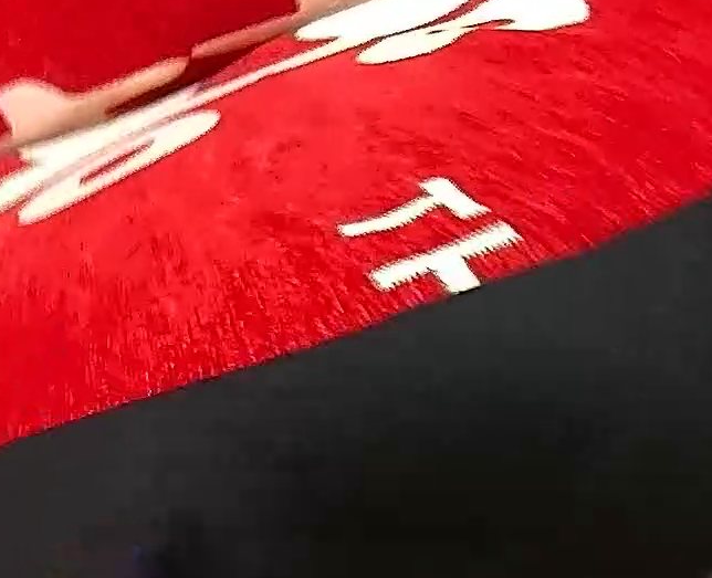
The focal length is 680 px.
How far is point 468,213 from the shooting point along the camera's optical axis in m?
0.205

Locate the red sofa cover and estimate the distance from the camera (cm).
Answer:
(322, 207), 23.3 cm

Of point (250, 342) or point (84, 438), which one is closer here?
point (84, 438)

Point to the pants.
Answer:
(433,527)

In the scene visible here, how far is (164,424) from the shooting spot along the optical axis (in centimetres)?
14.2

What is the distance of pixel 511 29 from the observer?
0.316 m

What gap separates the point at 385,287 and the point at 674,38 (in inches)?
7.63

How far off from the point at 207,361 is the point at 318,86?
19.0 centimetres

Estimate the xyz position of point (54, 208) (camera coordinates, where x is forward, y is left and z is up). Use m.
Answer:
(0.331, 0.157, 0.044)

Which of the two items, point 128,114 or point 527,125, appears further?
point 128,114

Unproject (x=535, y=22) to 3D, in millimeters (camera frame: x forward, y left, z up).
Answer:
(313, -86, 134)

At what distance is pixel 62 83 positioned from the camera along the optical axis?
38.9 centimetres

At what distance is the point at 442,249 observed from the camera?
194mm

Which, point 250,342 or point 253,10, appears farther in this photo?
point 253,10

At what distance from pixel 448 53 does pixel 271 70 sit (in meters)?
0.117

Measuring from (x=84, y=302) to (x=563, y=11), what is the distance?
0.262 m

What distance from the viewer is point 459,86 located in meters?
0.278

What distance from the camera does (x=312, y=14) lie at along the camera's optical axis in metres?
0.413

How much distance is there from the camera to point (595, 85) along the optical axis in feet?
0.814
